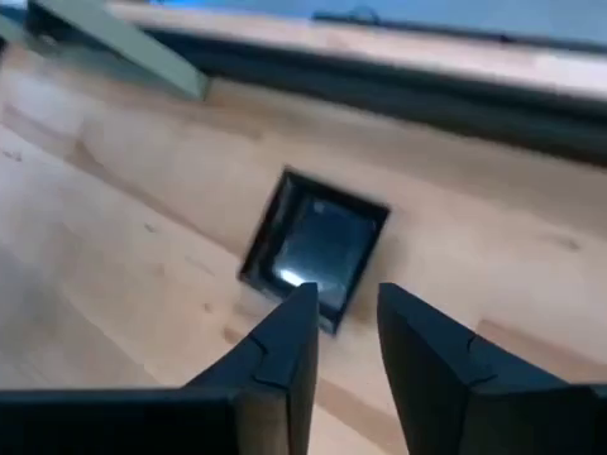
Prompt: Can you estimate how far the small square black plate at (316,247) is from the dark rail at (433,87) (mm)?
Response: 91 mm.

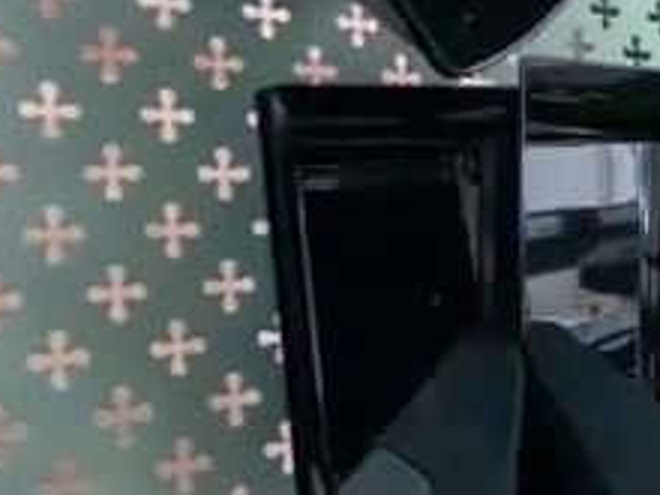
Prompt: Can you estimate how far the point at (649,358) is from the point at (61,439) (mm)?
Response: 79 mm.

